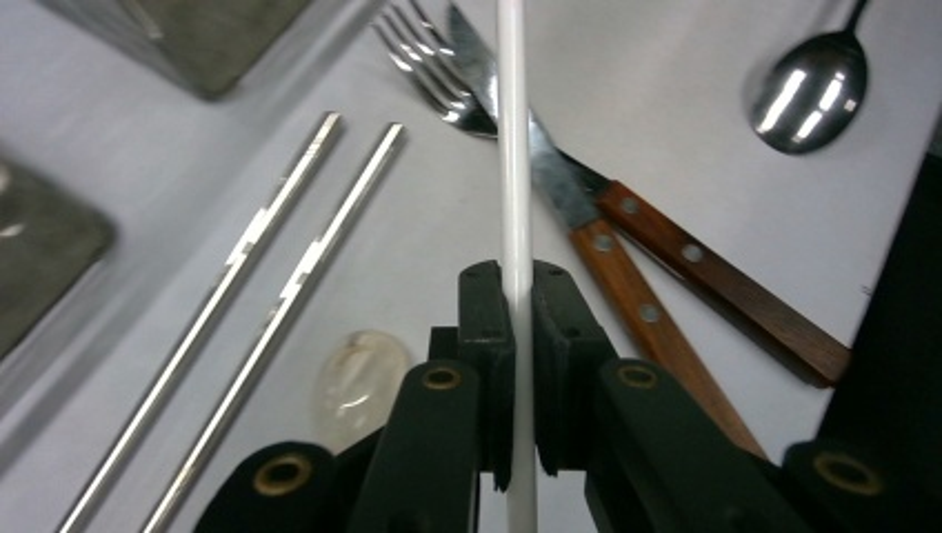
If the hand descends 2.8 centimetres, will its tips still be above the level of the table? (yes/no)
Yes.
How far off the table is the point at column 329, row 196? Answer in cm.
0.0
